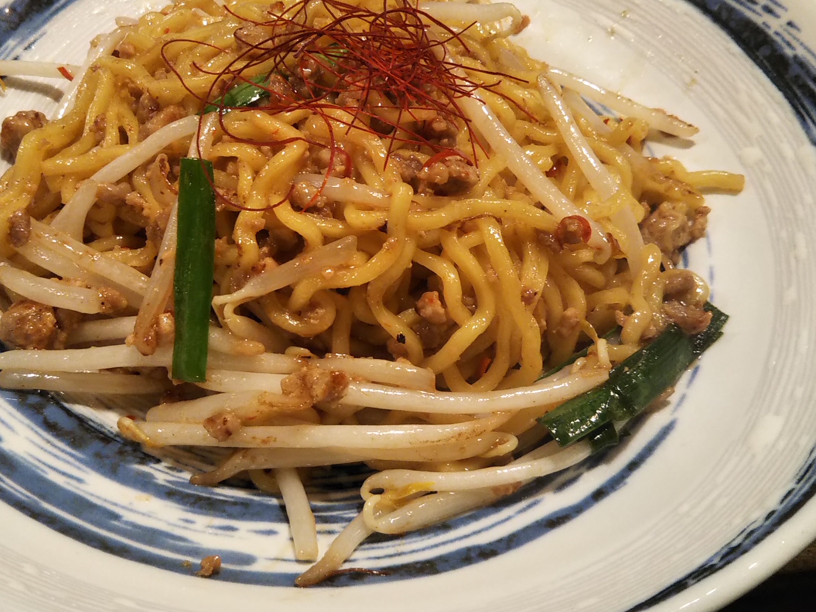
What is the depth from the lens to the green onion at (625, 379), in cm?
23.7
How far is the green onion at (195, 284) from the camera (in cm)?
23.3
